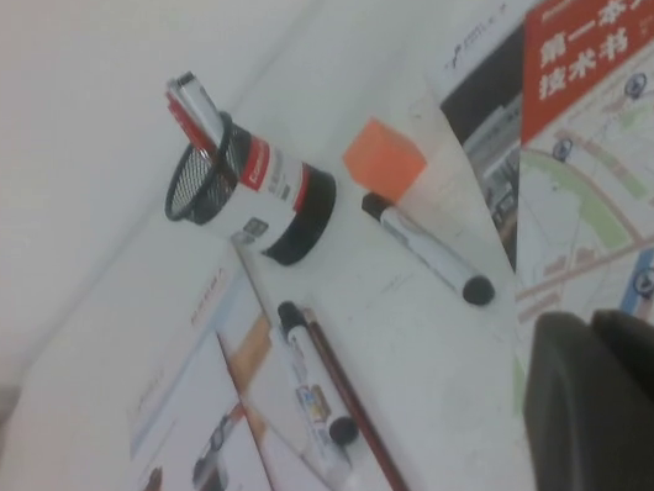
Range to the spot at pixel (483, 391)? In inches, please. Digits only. 12.9
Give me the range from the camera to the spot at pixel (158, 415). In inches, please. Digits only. 25.5
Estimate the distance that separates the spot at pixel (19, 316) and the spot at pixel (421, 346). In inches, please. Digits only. 36.6
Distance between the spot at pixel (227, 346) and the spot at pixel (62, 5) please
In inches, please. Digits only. 16.8
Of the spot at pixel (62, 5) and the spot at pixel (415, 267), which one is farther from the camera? spot at pixel (62, 5)
